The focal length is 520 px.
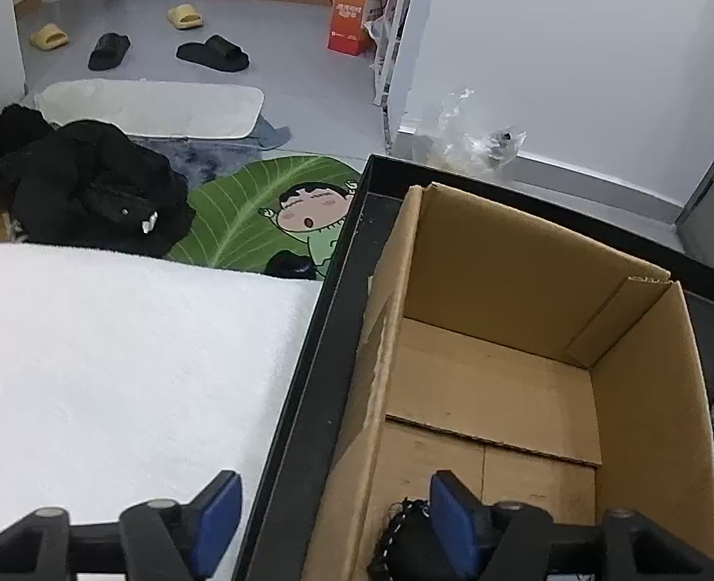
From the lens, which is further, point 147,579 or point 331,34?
point 331,34

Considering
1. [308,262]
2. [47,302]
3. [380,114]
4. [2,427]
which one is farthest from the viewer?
[380,114]

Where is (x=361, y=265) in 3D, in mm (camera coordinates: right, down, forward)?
(3, -16, 333)

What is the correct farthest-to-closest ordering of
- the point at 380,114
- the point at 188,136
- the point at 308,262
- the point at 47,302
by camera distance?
1. the point at 380,114
2. the point at 188,136
3. the point at 308,262
4. the point at 47,302

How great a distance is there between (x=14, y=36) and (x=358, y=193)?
145.2 centimetres

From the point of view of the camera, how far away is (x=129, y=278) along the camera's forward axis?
0.999 feet

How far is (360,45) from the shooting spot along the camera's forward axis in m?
1.639

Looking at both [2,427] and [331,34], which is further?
[331,34]

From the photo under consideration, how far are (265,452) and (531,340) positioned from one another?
0.169 meters

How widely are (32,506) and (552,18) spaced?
1.231 m

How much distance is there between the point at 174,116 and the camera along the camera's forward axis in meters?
1.248

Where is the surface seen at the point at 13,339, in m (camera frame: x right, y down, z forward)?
(-0.208, 0.023, 0.260)

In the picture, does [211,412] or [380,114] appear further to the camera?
[380,114]

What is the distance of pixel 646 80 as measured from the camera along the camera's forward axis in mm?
1064

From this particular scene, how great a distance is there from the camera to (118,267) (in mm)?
309

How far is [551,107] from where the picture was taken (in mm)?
1163

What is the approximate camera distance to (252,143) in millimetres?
1211

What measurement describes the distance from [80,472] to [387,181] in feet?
0.956

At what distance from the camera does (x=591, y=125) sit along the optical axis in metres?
1.188

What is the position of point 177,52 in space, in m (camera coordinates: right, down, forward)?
(-0.573, -0.805, 1.492)

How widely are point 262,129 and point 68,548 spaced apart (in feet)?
4.231

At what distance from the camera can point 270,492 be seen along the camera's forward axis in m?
0.222

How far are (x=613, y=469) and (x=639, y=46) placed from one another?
1.167 metres
